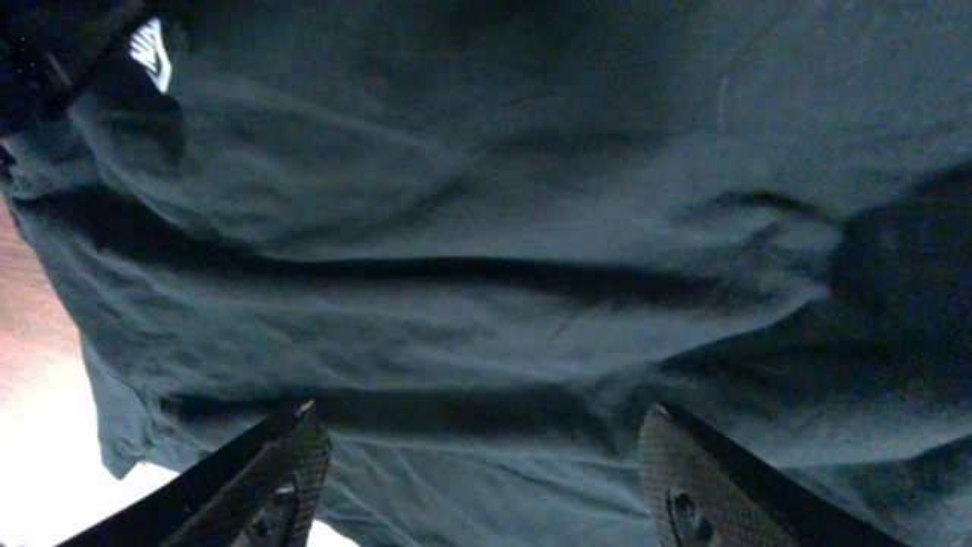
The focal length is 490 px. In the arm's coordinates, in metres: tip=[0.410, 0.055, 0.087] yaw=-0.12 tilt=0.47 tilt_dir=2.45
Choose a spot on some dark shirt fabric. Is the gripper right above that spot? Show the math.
Dark shirt fabric: at (491, 221)
Spot straight below the gripper: (585, 323)
Offset right in the image ≈ -0.038 m
Offset up in the image ≈ 0.037 m
Image right, in the arm's axes = (cos(yaw), sin(yaw)) = (cos(-0.12), sin(-0.12)) = (0.993, -0.120)
Image up, in the arm's axes = (-sin(yaw), cos(yaw)) = (0.120, 0.993)
Move = offset right × image right + offset up × image up = -0.038 × (0.993, -0.120) + 0.037 × (0.120, 0.993) = (-0.033, 0.041) m
Goal = tip + move = (0.410, 0.055) + (-0.033, 0.041) = (0.377, 0.096) m
Distance to move = √((-0.033)² + 0.041²) = 0.053 m
Lined up (within 0.02 m)? 0.053 ≥ 0.02, so no
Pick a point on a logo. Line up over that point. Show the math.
Logo: at (149, 53)
Spot straight below the gripper: (585, 323)
Offset right in the image ≈ -0.211 m
Offset up in the image ≈ 0.113 m
Image right, in the arm's axes = (cos(yaw), sin(yaw)) = (cos(-0.12), sin(-0.12)) = (0.993, -0.120)
Image up, in the arm's axes = (-sin(yaw), cos(yaw)) = (0.120, 0.993)
Move = offset right × image right + offset up × image up = -0.211 × (0.993, -0.120) + 0.113 × (0.120, 0.993) = (-0.196, 0.138) m
Goal = tip + move = (0.410, 0.055) + (-0.196, 0.138) = (0.214, 0.193) m
Distance to move = √((-0.196)² + 0.138²) = 0.240 m
Lined up already (within 0.02 m)? 0.240 ≥ 0.02, so no
